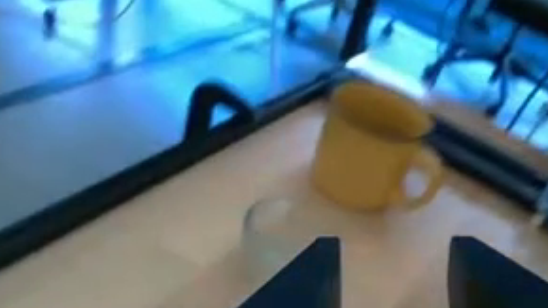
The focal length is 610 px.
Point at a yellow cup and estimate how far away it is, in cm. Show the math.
Location: (373, 150)
Edge pixels: (322, 135), (442, 169)
Apparent span = √((442 − 322)² + (169 − 135)²) = 125 px
Real span ≈ 12.2 cm
Depth = focal length × real span / apparent span = 610 × 12.2 / 125 = 59.5 cm
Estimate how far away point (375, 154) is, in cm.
58.1
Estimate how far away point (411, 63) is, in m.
3.265
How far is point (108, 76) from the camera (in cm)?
240.8
